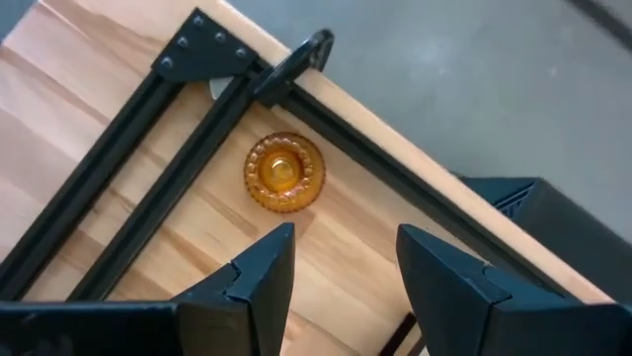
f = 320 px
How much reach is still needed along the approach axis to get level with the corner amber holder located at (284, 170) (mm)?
It's 159 mm.

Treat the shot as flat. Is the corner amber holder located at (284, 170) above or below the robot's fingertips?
In the shot, the corner amber holder located at (284, 170) is above the robot's fingertips.

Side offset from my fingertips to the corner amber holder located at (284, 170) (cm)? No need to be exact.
That's 4 cm to the left.

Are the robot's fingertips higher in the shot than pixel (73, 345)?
Yes.

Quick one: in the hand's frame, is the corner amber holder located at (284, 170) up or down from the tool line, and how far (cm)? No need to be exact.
It's 3 cm down.

